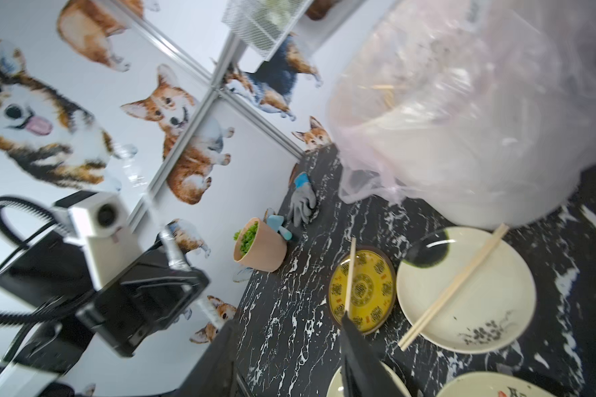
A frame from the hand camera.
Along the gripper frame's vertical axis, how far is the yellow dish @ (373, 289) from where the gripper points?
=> Down 8.7 inches.
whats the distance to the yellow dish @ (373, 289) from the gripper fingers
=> Approx. 13.8 inches.
